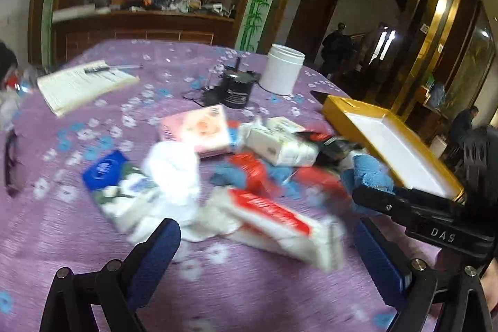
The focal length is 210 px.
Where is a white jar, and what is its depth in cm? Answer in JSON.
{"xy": [282, 70], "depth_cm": 44.6}
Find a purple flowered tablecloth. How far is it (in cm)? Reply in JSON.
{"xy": [242, 295], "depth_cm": 14.0}
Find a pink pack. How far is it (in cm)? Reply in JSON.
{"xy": [197, 128], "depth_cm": 22.1}
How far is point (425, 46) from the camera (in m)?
1.469
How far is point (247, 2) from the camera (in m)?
1.123
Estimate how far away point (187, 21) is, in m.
0.963
